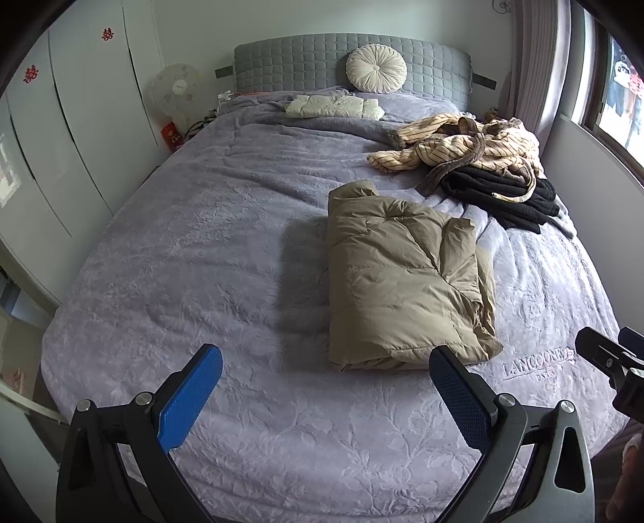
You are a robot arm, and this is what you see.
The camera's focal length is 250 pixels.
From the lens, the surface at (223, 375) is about 0.374 m away.
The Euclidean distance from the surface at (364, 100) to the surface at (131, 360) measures 1.377 m.
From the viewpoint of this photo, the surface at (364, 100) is 1.030 m away.
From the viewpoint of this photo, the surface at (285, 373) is 0.376 m away.
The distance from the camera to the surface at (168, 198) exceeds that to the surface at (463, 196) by 0.129 m.
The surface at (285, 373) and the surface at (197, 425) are 0.179 m apart.
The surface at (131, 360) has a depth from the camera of 0.377 m.
